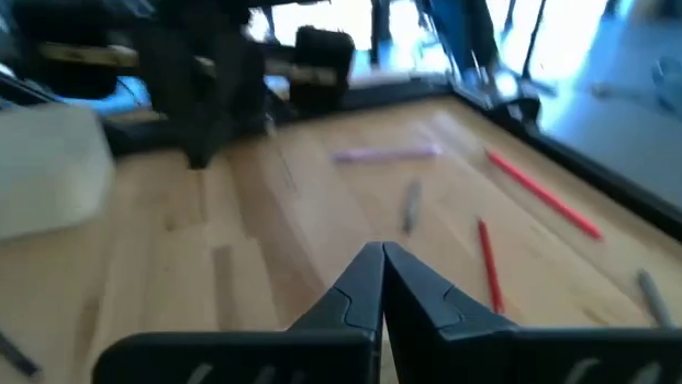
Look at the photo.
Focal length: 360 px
How far is pixel (284, 195) from pixel (84, 37)? Give it in mm. A rough figure will do. -> 235 mm
Check which of pixel (361, 210) and pixel (510, 35) is farther from the camera. -> I think pixel (510, 35).
Estimate how far from the lens pixel (433, 212) is. Give it in mm. A rough figure will do. -> 369 mm, roughly.
Say the depth of pixel (84, 37). Give it in mm. A rough figure will do. -> The depth is 204 mm.
What is the depth value of pixel (153, 234)? Give it in mm. A rough figure will do. -> It's roughly 361 mm from the lens.
